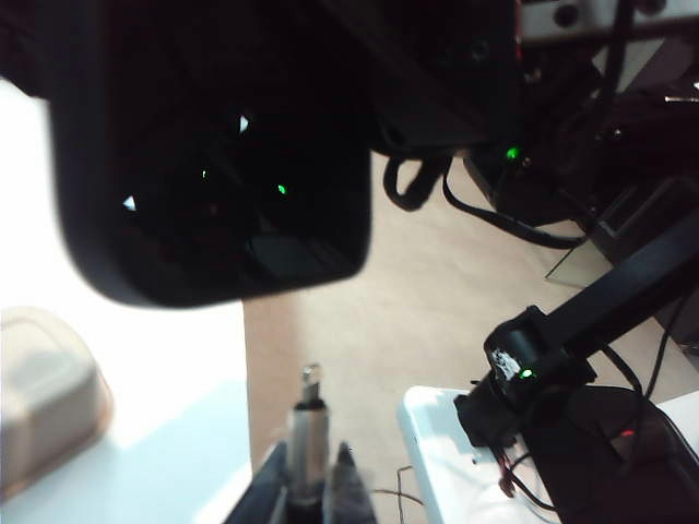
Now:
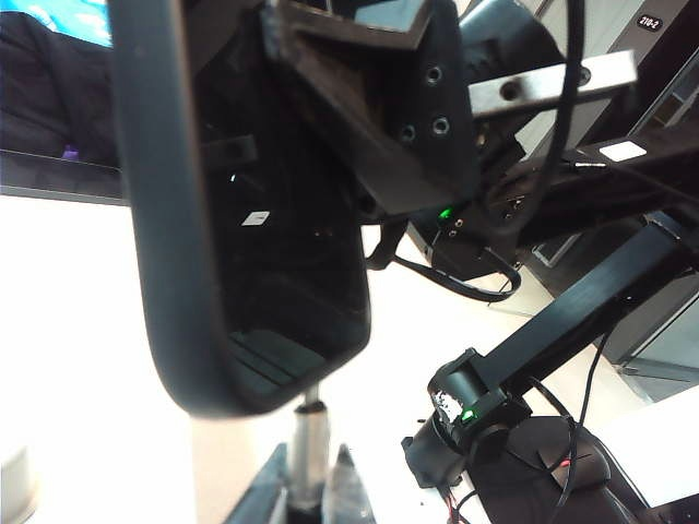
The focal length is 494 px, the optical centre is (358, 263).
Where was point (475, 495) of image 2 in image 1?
[529, 457]
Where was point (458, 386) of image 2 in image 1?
[517, 345]
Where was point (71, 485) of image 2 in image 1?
[136, 416]
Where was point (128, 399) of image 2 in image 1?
[189, 340]
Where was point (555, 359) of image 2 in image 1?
[625, 320]
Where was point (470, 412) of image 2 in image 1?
[528, 371]
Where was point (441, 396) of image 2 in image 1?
[498, 354]
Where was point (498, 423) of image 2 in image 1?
[559, 383]
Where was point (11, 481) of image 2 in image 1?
[80, 408]
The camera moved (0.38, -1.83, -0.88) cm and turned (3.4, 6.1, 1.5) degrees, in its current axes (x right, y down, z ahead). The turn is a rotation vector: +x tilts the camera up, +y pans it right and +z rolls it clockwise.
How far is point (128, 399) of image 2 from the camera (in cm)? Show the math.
Match in image 1: (189, 340)
Lens distortion: small
Corrected for the turn = (189, 340) rotated by (-3.4, -6.1, -1.5) degrees = (128, 380)
Disparity in y = 380 - 399 = -19 px
Pixels from centre = 380 - 263 = 117 px
Depth = (focal length * move down - pixels from centre * move ahead) / disparity = (494 * (-1.83) - 117 * (-0.88)) / (-19) = (-904.02 - (-102.96)) / (-19) = -801.06 / (-19) = 42.2 cm
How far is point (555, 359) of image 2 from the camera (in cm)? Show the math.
Match in image 1: (625, 320)
Lens distortion: small
Corrected for the turn = (625, 320) rotated by (-3.4, -6.1, -1.5) degrees = (564, 340)
Disparity in y = 340 - 359 = -19 px
Pixels from centre = 340 - 263 = 77 px
Depth = (focal length * move down - pixels from centre * move ahead) / disparity = (494 * (-1.83) - 77 * (-0.88)) / (-19) = (-904.02 - (-67.76)) / (-19) = -836.26 / (-19) = 44.0 cm
